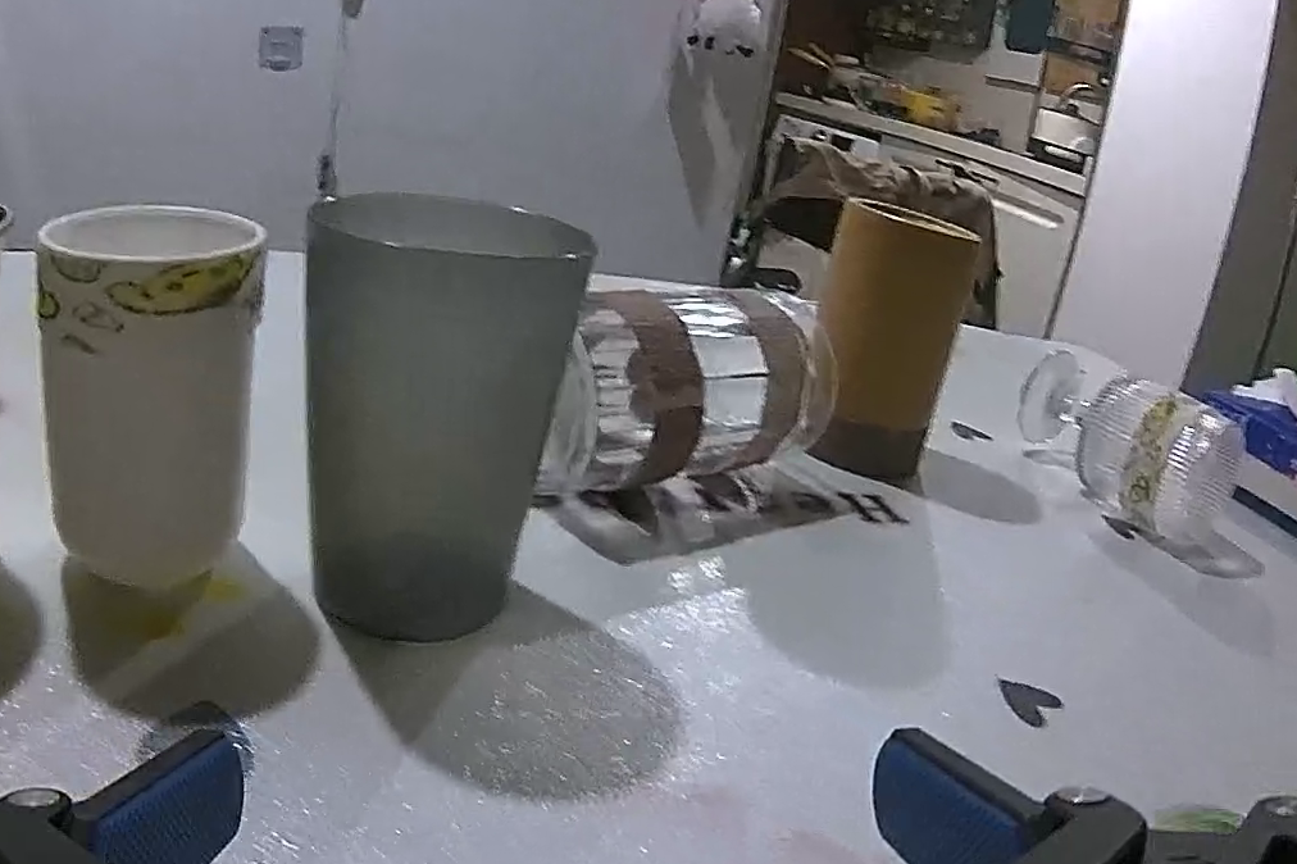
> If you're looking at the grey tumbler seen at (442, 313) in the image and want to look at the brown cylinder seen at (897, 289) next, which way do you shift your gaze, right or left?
right
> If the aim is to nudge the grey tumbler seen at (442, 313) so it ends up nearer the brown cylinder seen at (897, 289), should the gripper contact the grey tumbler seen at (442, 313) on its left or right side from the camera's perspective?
left
